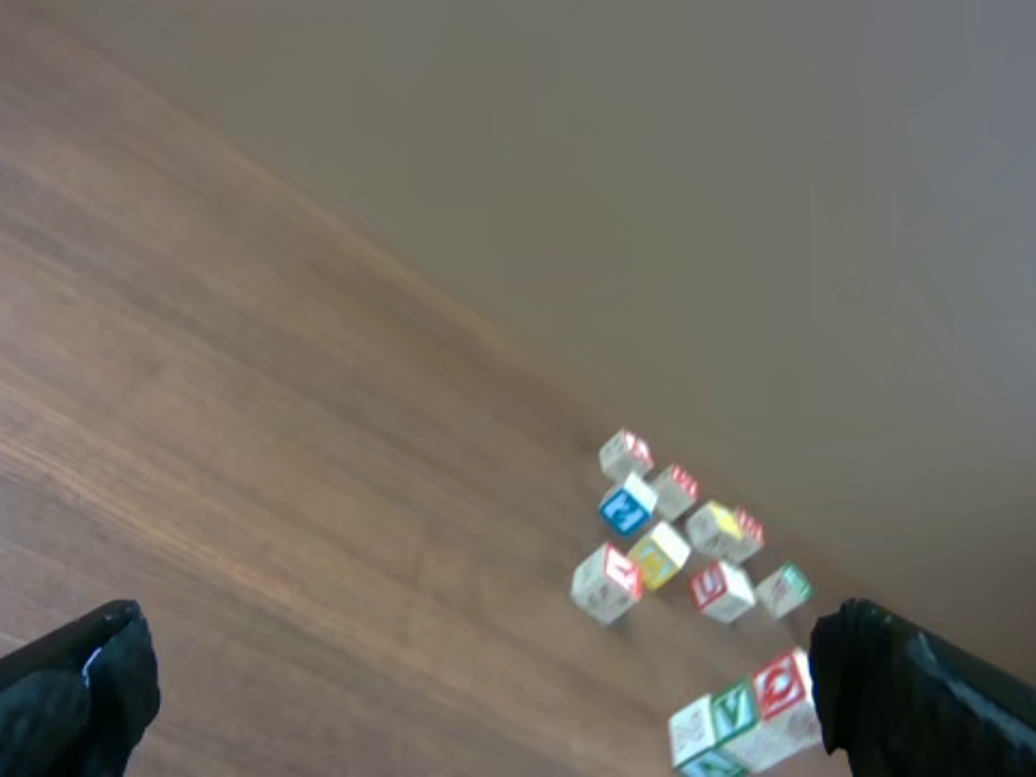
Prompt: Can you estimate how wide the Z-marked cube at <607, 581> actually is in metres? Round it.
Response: 0.04

